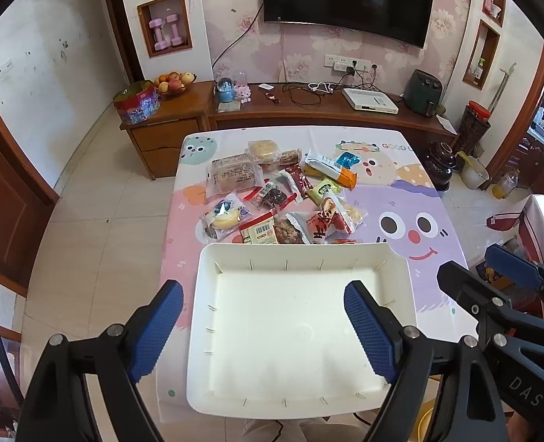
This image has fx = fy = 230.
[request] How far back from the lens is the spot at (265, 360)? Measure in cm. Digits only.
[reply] 30.9
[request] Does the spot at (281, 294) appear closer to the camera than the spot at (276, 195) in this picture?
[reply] yes
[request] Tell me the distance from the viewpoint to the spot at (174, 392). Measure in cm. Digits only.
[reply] 27.2
